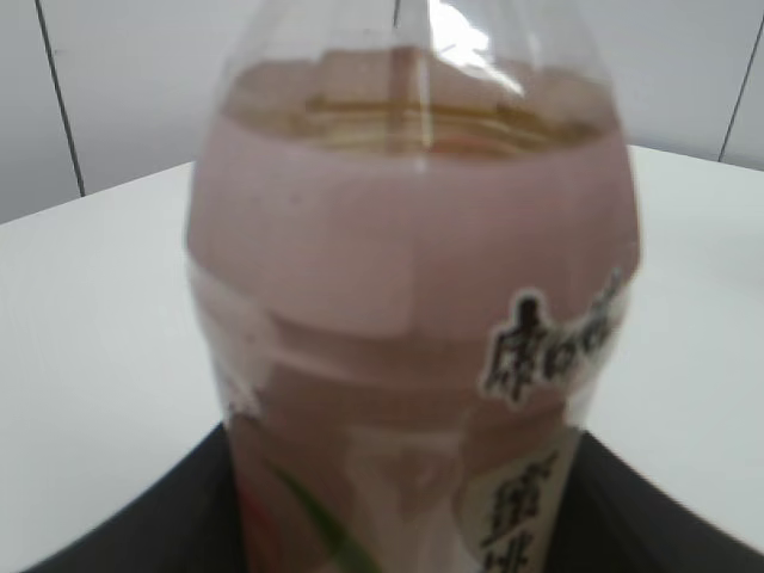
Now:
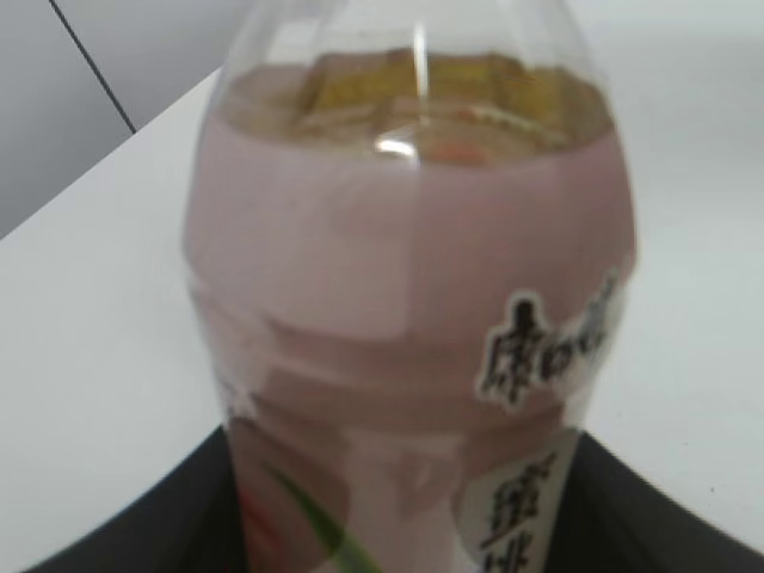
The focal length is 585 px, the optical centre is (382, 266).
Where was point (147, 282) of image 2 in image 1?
[55, 328]
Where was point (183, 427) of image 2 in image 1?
[46, 490]
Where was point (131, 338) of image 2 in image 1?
[17, 381]
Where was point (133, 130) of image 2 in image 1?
[82, 194]
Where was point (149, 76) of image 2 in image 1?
[119, 150]
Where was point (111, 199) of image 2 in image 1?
[43, 243]
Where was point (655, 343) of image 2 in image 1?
hidden
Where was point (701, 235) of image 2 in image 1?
[622, 404]
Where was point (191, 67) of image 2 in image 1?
[163, 154]
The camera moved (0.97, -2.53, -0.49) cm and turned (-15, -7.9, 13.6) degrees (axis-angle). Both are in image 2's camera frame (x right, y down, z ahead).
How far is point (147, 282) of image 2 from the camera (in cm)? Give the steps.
Same point in image 1: (55, 328)
Lens distortion: small
Without the rotation = (55, 328) rotated by (15, 7.9, -13.6) degrees = (160, 237)
Parallax in y = 237 - 282 = -45 px
Pixels from centre = 237 - 266 = -29 px
Depth = (focal length * move down - pixels from centre * move ahead) / parallax = (585 * (-2.53) - (-29) * (-0.49)) / (-45) = (-1480.05 - 14.21) / (-45) = -1494.26 / (-45) = 33.2 cm
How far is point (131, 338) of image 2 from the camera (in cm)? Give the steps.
Same point in image 1: (17, 381)
Lens distortion: small
Without the rotation = (17, 381) rotated by (15, 7.9, -13.6) degrees = (145, 290)
Parallax in y = 290 - 338 = -48 px
Pixels from centre = 290 - 266 = 24 px
Depth = (focal length * move down - pixels from centre * move ahead) / parallax = (585 * (-2.53) - 24 * (-0.49)) / (-48) = (-1480.05 - (-11.76)) / (-48) = -1468.29 / (-48) = 30.6 cm
